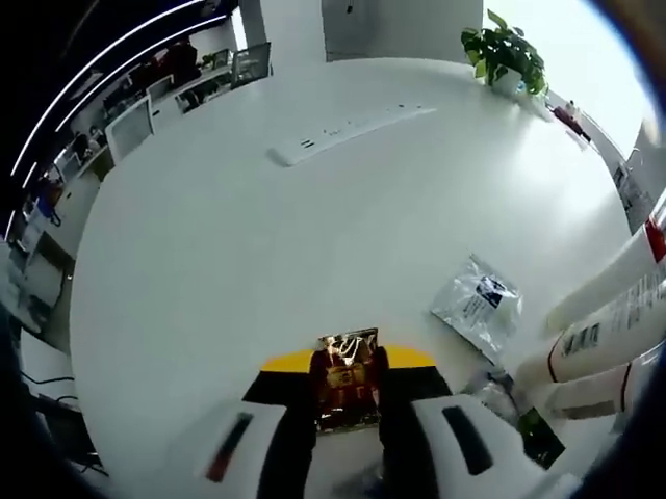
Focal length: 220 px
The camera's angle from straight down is 33°.
